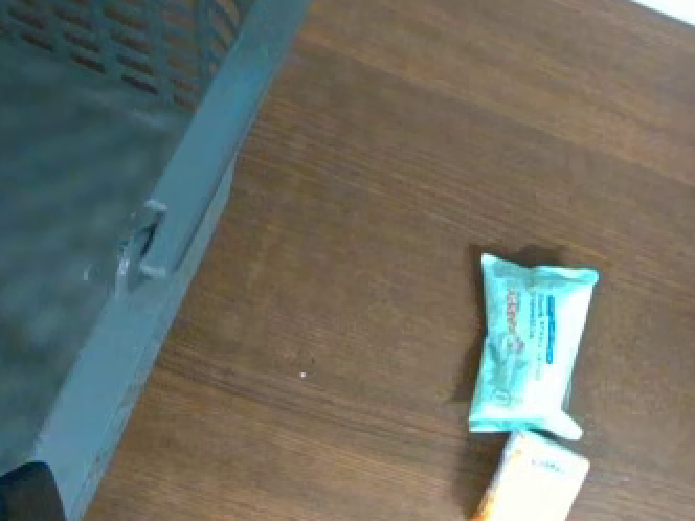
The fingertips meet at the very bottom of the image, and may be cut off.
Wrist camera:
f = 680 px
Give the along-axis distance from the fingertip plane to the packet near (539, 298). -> about 35.7 centimeters
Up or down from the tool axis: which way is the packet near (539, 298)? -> down
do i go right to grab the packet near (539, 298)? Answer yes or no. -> yes
